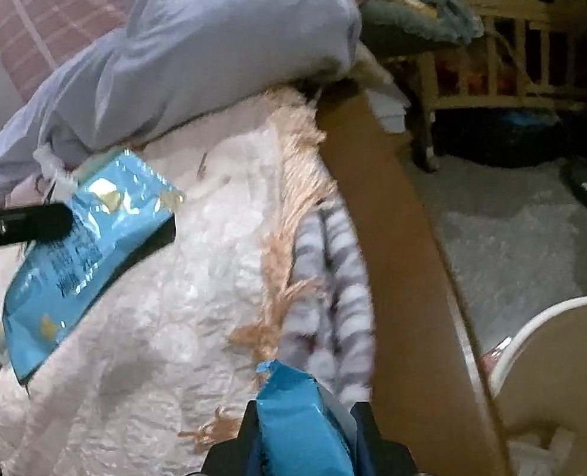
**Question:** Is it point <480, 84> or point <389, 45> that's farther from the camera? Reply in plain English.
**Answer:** Point <480, 84> is the farther one.

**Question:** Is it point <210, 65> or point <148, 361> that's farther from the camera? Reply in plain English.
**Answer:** Point <210, 65> is the farther one.

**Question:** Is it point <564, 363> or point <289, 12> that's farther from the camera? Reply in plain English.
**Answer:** Point <289, 12> is the farther one.

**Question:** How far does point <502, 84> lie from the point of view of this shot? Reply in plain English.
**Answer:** Point <502, 84> sits about 86.5 cm away.

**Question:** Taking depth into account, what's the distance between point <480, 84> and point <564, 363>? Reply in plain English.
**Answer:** roughly 88.0 cm

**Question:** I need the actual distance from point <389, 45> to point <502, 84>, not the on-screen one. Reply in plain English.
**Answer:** Estimated: 63.9 cm.

